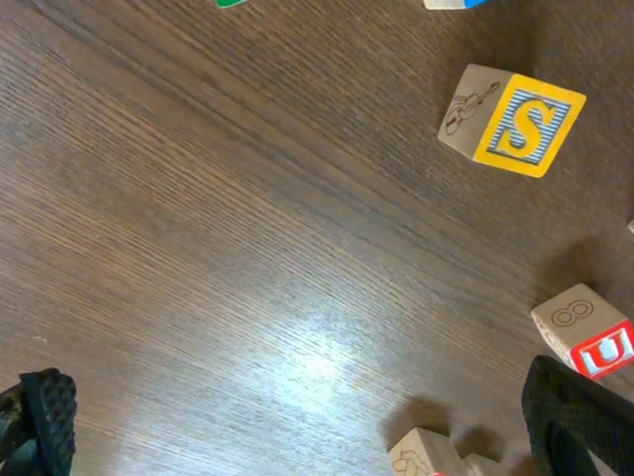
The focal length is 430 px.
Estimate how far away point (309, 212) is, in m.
0.186
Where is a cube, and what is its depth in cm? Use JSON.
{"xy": [513, 113], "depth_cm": 14.3}
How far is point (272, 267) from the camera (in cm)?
19.8
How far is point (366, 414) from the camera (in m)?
0.252
